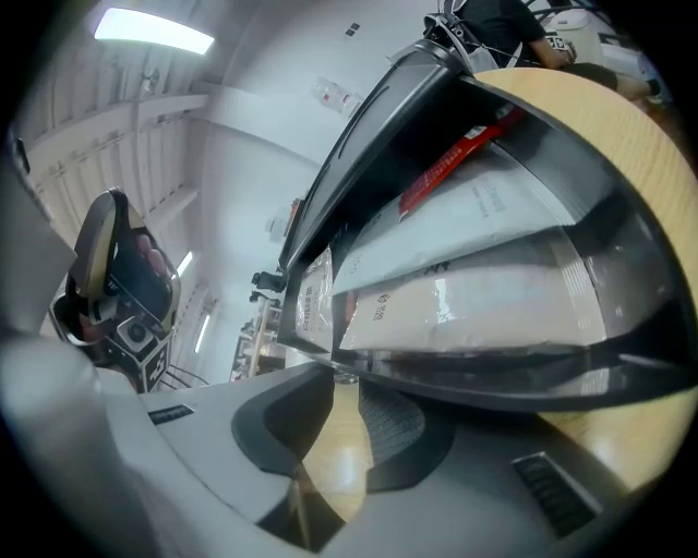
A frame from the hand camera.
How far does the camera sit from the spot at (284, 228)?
3.416 m
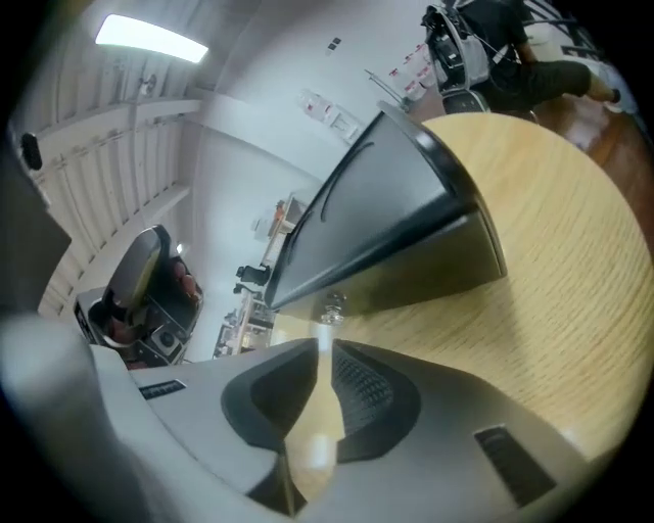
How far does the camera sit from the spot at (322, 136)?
3.148 m
